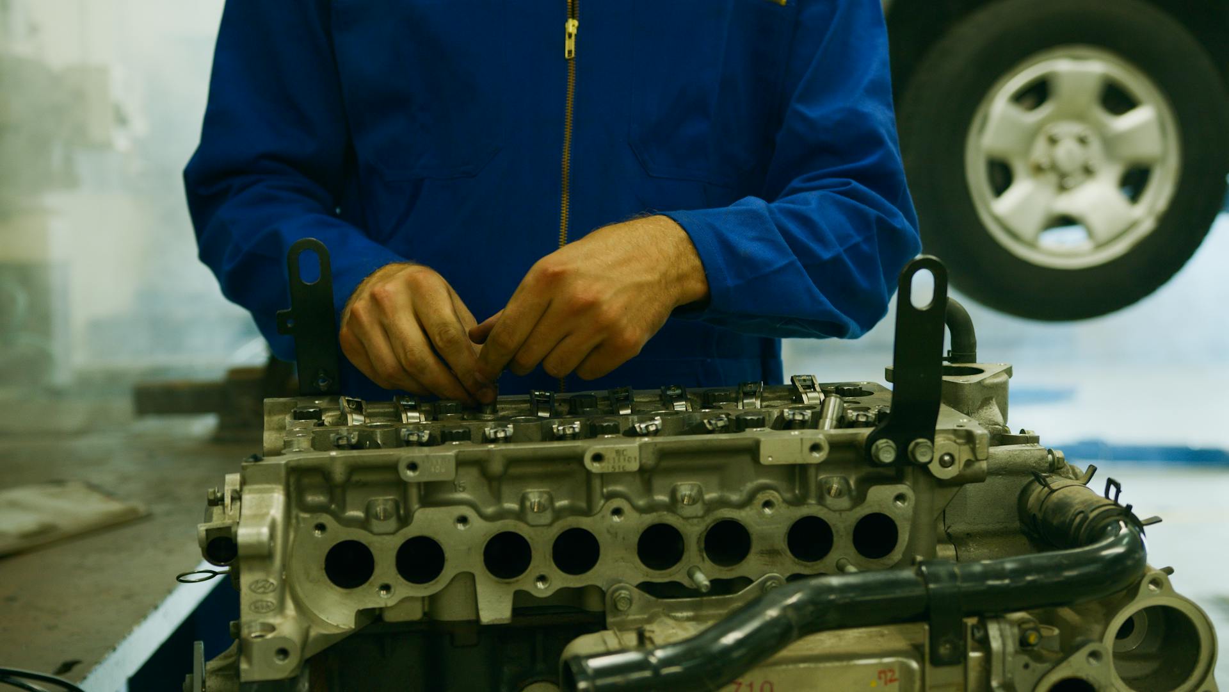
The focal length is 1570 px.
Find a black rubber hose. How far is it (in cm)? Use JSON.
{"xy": [870, 605], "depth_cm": 95.3}
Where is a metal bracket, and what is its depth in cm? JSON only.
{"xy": [913, 373], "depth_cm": 102.2}
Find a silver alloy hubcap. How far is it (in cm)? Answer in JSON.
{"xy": [1073, 157], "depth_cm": 250.7}
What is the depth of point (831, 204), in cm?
125.2
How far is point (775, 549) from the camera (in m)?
1.05
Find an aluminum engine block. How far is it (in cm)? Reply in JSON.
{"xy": [653, 541], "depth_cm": 109.4}
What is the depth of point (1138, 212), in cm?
256.6
